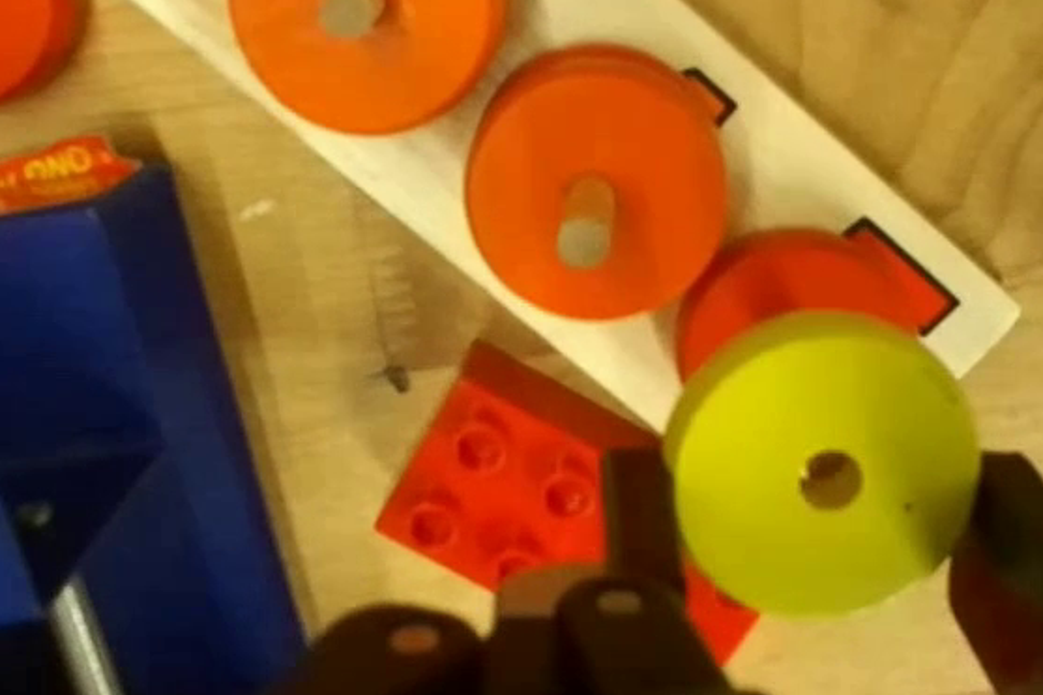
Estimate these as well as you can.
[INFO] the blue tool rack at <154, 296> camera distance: 212 millimeters
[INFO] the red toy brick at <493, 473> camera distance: 223 millimeters
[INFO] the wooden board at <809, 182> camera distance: 213 millimeters
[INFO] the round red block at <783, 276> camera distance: 205 millimeters
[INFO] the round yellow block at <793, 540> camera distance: 160 millimeters
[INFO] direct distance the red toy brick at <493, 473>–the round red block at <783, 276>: 57 millimeters
